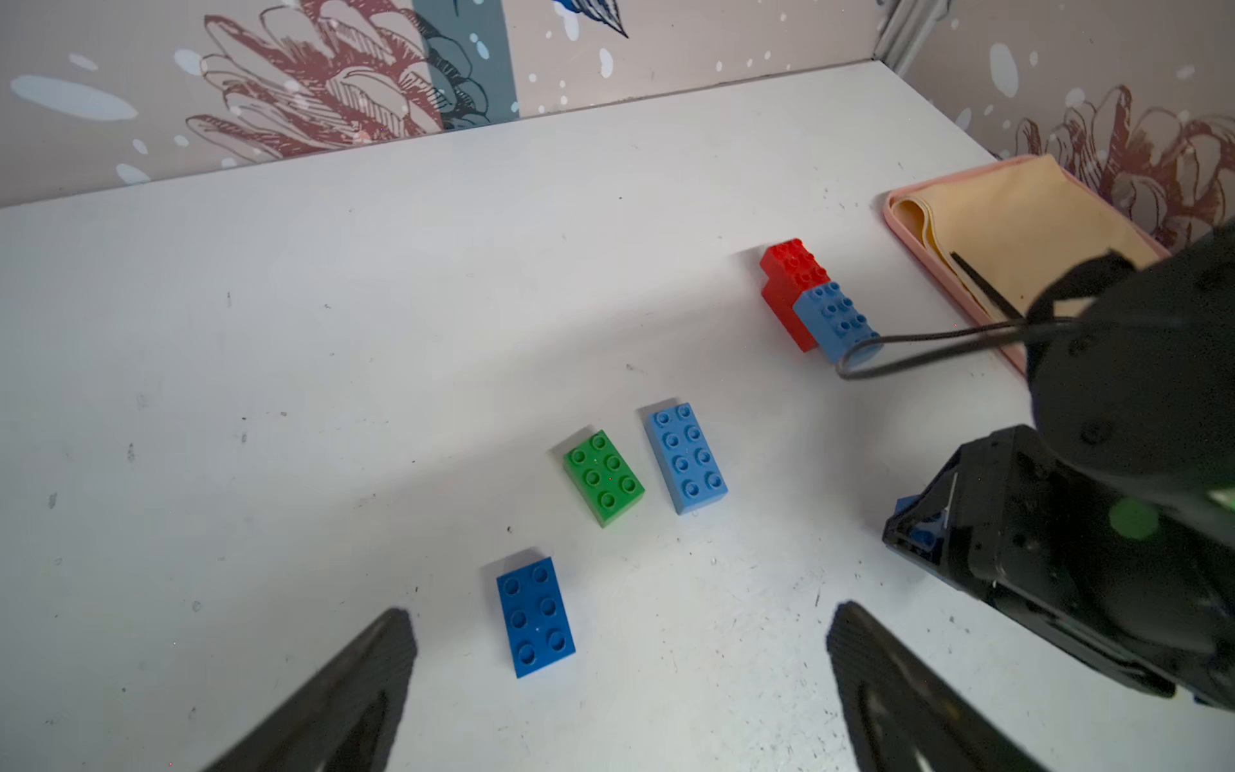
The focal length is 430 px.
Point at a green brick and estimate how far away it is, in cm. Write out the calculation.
Pixel: (598, 470)
Endpoints: (579, 445), (625, 510)
Span in pixels = √((625 − 579)² + (510 − 445)²) = 80 px
True span ≈ 4.8 cm
Depth = focal length × true span ÷ span in pixels = 430 × 4.8 ÷ 80 = 25.8 cm
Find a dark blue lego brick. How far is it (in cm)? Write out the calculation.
Pixel: (534, 609)
Endpoints: (505, 625), (564, 609)
Span in pixels = √((564 − 505)² + (625 − 609)²) = 61 px
True span ≈ 3.2 cm
Depth = focal length × true span ÷ span in pixels = 430 × 3.2 ÷ 61 = 22.6 cm
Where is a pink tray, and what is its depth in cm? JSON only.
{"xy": [941, 271], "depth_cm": 40.8}
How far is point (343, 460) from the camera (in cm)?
28.2
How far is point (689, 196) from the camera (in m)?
0.441
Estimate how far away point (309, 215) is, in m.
0.380
